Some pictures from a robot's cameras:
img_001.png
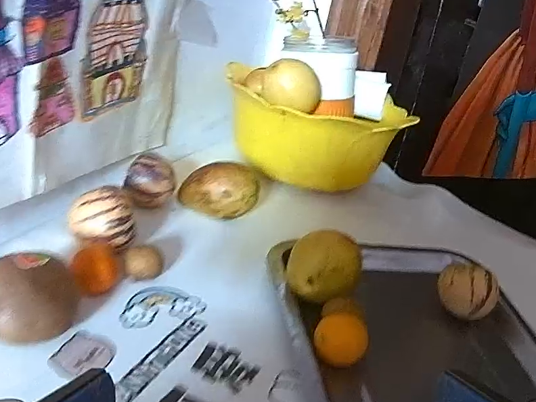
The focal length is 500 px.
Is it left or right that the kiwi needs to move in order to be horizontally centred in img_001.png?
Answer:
right
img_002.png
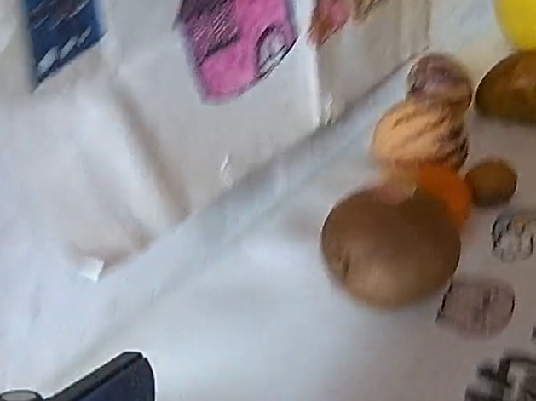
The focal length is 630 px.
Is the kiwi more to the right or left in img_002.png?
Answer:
right
